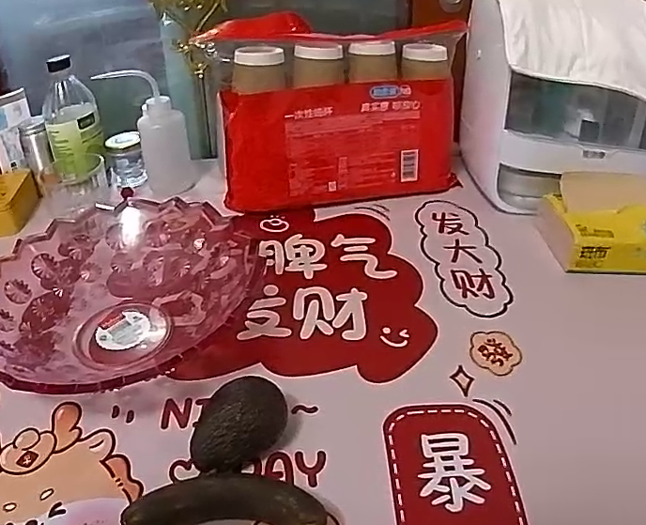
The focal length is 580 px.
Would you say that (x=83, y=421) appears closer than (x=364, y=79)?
Yes

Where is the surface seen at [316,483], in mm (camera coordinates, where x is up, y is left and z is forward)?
(-157, 3, 389)

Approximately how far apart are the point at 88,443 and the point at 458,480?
11.40 inches

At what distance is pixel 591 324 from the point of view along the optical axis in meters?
0.541

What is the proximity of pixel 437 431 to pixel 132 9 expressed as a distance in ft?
2.222

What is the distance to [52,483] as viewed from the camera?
0.377m

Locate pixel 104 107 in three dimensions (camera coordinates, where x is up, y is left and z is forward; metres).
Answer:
(0.237, 0.305, 0.773)

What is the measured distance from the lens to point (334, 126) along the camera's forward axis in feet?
2.124

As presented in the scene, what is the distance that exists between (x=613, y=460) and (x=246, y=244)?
0.367m

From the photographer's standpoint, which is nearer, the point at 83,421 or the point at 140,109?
the point at 83,421

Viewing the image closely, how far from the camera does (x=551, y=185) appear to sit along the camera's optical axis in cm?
66.1

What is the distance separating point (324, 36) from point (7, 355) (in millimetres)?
476

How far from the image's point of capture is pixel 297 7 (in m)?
0.744

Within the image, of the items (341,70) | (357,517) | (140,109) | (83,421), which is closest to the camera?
(357,517)

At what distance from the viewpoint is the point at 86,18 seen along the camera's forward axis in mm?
723

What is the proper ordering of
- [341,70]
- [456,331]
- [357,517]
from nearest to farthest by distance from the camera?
1. [357,517]
2. [456,331]
3. [341,70]

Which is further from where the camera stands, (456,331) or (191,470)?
(456,331)

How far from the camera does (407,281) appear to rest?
587 mm

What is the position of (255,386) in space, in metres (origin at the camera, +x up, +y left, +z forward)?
(-0.088, 0.047, 0.398)

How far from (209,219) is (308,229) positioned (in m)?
0.139

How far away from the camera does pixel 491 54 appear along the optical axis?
612 mm

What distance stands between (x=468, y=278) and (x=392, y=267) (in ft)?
0.263

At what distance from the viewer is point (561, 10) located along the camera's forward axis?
0.560 m
